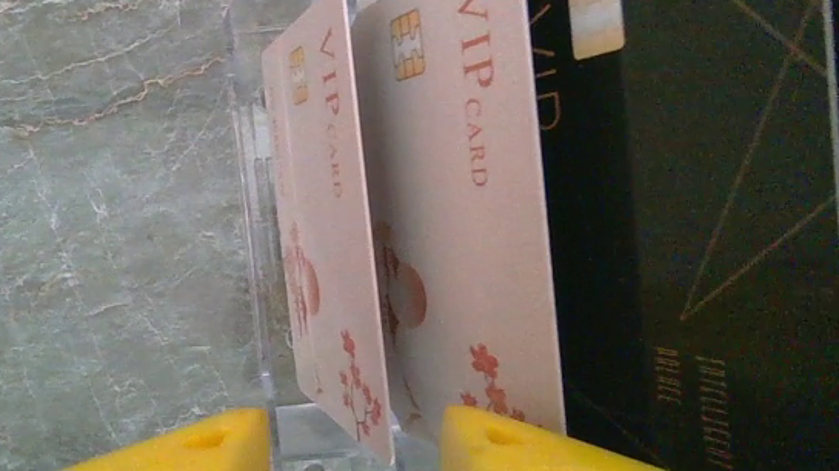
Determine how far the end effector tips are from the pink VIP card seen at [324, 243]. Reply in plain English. The gap between the jaw tips and the pink VIP card seen at [324, 243] is about 0.038 metres.
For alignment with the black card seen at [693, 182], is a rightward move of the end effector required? Yes.
